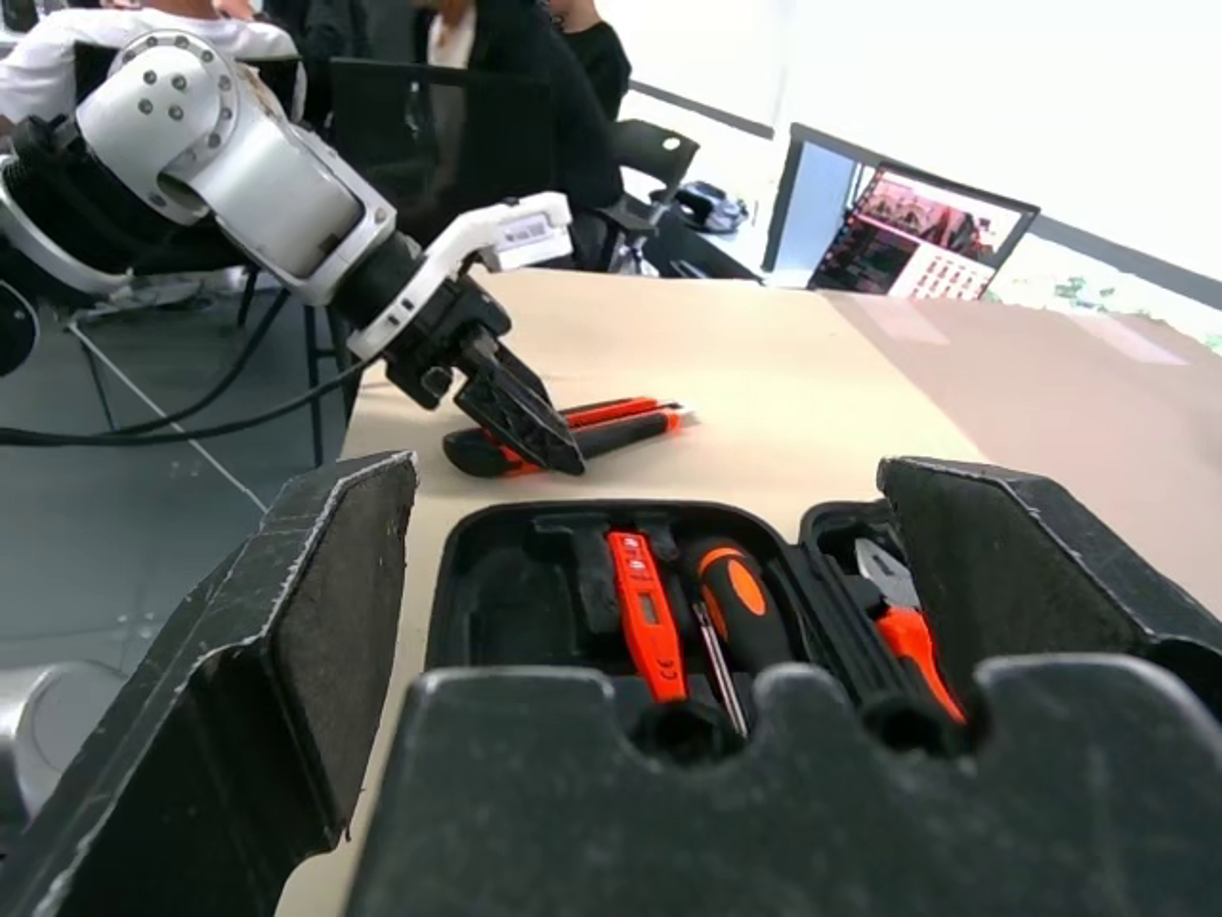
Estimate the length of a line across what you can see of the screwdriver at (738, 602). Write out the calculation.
Physical size ≈ 2.4 cm
Edges: (711, 614), (768, 591)
Size in the image = √((768 - 711)² + (614 - 591)²) = 61 px
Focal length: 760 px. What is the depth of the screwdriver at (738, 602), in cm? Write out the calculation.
Depth = focal length × physical size / size in the image = 760 × 2.4 / 61 = 29.9 cm
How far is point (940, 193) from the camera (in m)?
0.975
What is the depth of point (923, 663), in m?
0.268
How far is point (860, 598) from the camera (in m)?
0.299
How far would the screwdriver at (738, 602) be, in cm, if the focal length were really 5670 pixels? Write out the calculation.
Depth = focal length × physical size / size in the image = 5670 × 2.4 / 61 = 223.1 cm
